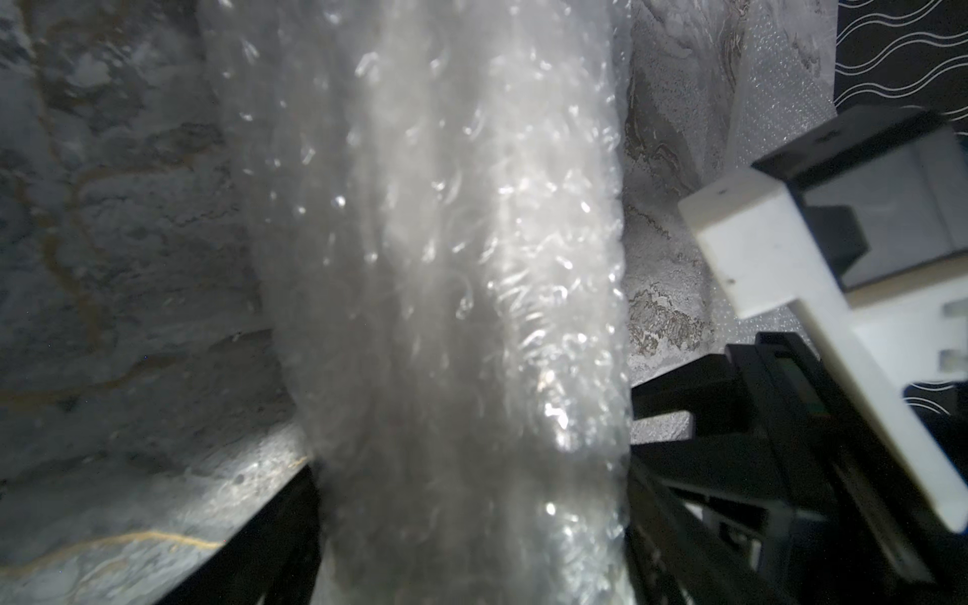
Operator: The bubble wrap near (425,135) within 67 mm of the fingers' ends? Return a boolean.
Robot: False
